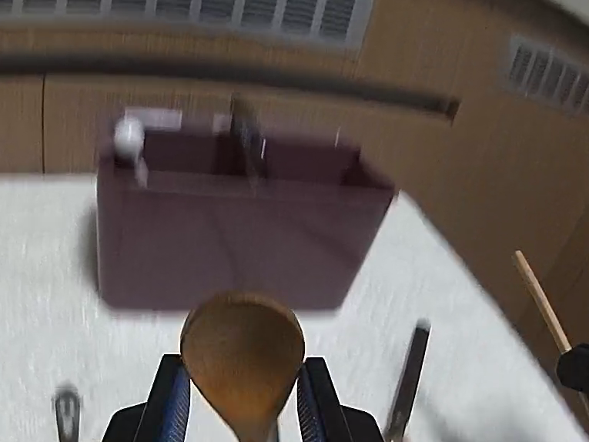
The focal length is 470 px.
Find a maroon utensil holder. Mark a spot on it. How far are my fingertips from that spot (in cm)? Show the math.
Where the fingertips would meet: at (239, 366), depth ≈ 13.1 cm
Maroon utensil holder: at (292, 235), depth ≈ 28.8 cm
Ahead = object depth - fingertip depth = 28.8 - 13.1 = 15.7 cm
Right of the fingertips ≈ 3.2 cm
Down from the fingertips ≈ -4.0 cm
Total distance = √(ahead² + right² + down²) = √(15.7² + 3.2² + (-4.0)²) = 16.5 cm
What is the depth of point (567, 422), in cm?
28.9
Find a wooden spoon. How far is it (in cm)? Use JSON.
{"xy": [240, 343], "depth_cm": 12.5}
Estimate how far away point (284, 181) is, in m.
0.347
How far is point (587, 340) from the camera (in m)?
0.677
